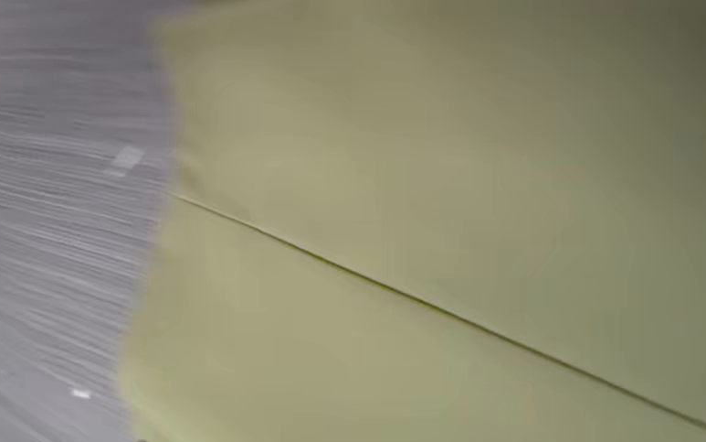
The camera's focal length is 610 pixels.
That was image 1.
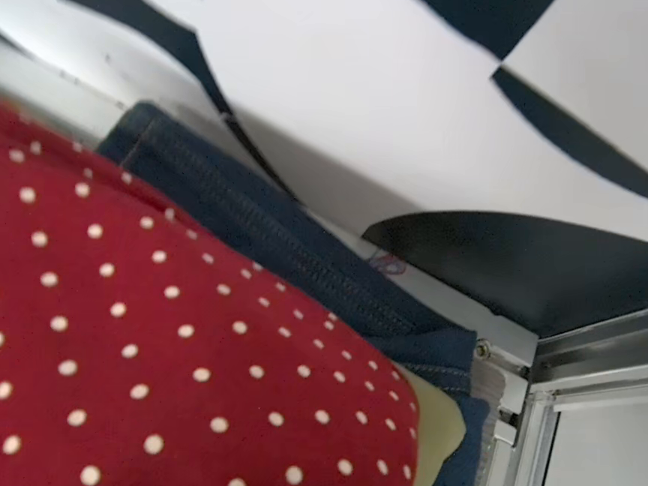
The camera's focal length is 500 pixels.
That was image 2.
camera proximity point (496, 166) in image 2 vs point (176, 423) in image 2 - point (176, 423) in image 2
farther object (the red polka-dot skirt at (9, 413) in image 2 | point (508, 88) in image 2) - point (508, 88) in image 2
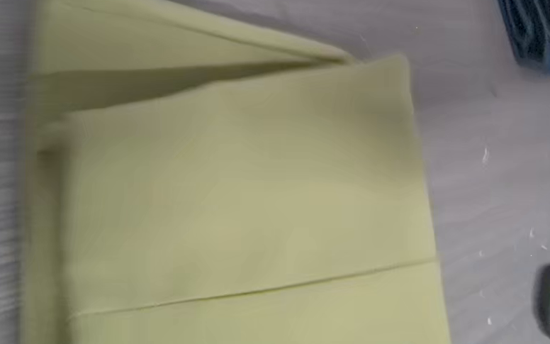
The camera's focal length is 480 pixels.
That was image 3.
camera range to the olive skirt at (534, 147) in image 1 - 20.2 centimetres
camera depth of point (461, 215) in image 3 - 32.5 centimetres
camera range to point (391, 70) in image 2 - 20.0 centimetres
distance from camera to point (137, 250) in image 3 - 21.1 centimetres
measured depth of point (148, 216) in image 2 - 15.2 centimetres
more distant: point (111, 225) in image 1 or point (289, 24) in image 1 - point (111, 225) in image 1
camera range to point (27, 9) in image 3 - 21.1 centimetres
